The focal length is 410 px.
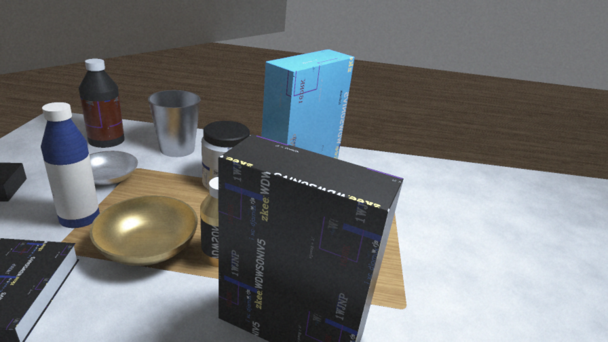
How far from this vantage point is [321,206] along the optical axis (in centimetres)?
33.4

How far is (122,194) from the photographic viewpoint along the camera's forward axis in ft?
2.12

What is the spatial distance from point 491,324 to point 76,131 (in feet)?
1.87

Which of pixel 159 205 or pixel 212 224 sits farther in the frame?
pixel 159 205

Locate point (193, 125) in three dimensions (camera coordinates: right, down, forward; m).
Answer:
(-0.203, -0.084, 0.749)

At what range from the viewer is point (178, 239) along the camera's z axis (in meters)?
0.56

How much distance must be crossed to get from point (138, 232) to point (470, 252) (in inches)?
18.98

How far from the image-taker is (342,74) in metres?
0.69

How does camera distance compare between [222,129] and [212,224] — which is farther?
[222,129]

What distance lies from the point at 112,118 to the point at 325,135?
15.47 inches

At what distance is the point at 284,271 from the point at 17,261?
0.32 m

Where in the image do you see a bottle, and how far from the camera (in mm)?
(101, 106), 729 mm

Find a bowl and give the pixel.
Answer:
(112, 166)

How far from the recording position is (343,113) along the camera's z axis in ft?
2.45

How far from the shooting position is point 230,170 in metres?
0.36

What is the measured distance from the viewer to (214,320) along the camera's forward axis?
1.500ft

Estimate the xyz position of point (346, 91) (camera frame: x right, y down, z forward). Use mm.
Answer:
(75, -141, 725)

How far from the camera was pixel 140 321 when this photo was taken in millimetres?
446

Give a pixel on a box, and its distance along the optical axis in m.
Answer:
(307, 100), 0.645 m

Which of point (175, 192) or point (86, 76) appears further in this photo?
point (86, 76)
